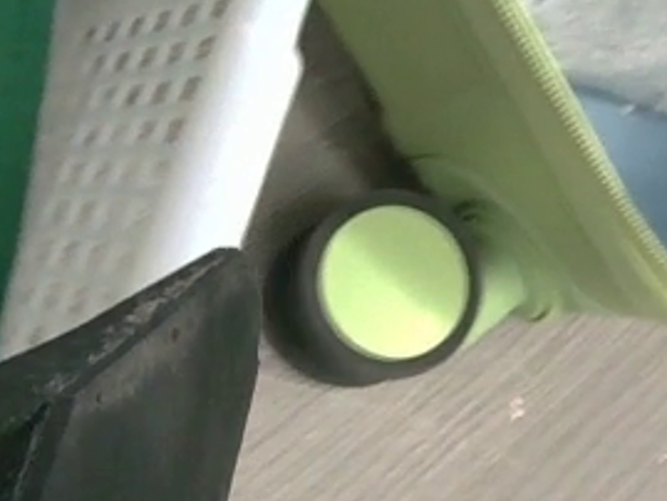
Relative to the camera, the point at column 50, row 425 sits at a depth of 0.094 metres.
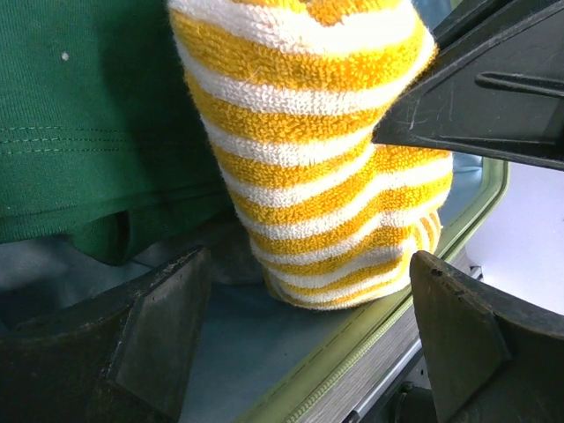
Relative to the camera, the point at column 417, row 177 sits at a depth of 0.123 metres.
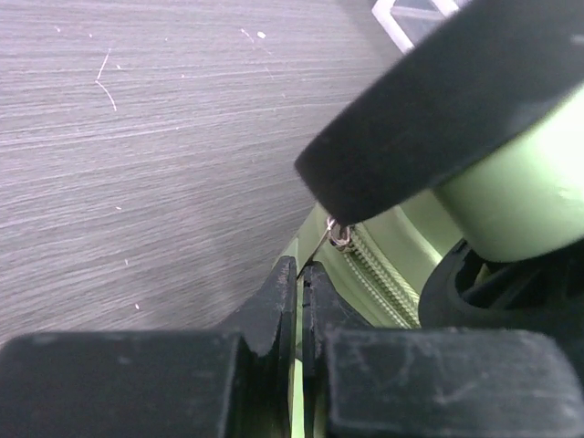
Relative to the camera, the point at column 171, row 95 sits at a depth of 0.302 metres.
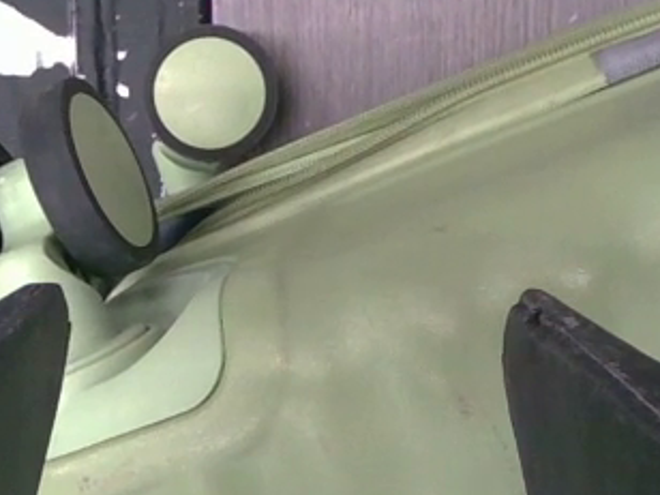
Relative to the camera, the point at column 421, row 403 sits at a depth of 0.203 metres.
